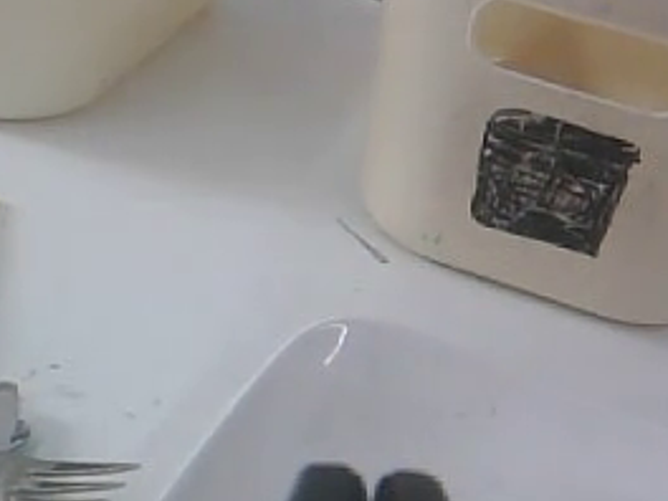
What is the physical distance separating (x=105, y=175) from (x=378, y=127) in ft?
0.393

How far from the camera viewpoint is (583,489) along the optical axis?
384 millimetres

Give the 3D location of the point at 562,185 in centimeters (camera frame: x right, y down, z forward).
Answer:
(8.2, -2.3, 44.1)

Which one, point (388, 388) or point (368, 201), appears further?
point (368, 201)

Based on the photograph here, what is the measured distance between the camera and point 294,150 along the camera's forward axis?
0.558m

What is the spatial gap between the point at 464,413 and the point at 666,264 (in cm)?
10.2

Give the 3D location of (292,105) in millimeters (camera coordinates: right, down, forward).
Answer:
(-20, -70, 599)

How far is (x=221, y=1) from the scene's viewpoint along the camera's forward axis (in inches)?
27.57

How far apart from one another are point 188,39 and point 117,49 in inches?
3.61

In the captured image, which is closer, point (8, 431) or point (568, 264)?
point (8, 431)

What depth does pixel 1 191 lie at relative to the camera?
50.0 cm

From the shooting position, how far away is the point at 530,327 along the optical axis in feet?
1.513

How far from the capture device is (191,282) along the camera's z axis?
46.0 cm

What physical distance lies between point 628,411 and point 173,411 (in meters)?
0.154

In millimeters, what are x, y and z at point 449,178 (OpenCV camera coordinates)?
(43, -27, 460)

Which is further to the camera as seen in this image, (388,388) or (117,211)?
(117,211)

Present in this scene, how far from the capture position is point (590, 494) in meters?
0.383

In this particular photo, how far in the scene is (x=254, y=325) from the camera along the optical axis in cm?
44.2

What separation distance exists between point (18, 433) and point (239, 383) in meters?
0.072

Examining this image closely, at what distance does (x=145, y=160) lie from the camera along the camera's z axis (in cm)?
53.3

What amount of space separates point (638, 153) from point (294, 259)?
0.138 m
